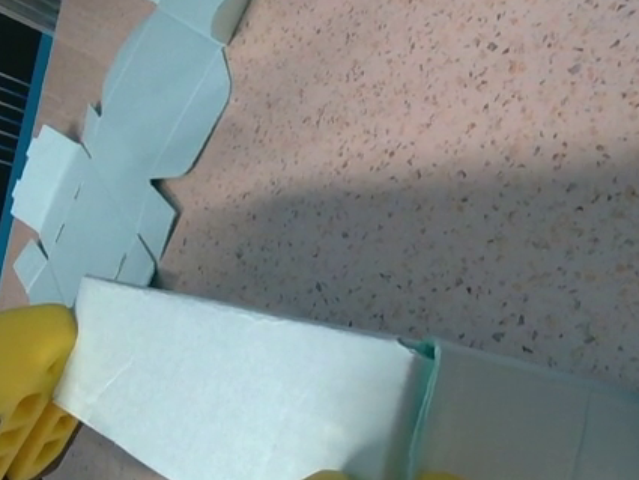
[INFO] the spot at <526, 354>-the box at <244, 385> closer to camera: the box at <244, 385>
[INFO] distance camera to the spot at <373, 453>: 8.7 centimetres
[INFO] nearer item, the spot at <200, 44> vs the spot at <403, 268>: the spot at <403, 268>
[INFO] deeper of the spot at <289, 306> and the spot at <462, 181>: the spot at <289, 306>
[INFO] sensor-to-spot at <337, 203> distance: 27.4 centimetres
